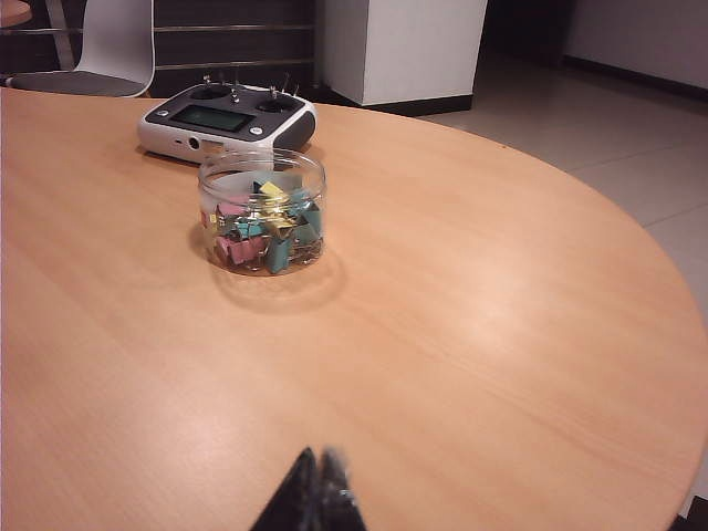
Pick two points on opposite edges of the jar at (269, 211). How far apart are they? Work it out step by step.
True size ≈ 9.1 cm
Edges: (201, 211), (323, 211)
Size in the image = 323 - 201 = 122 px
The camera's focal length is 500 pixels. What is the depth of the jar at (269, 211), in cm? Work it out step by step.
Depth = focal length · true size / size in the image = 500 · 9.1 / 122 = 37.3 cm
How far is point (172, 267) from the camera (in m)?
0.386
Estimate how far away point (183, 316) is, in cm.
33.6
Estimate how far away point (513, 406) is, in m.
0.289
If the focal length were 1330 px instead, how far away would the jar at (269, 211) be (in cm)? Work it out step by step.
Depth = focal length · true size / size in the image = 1330 · 9.1 / 122 = 99.2 cm
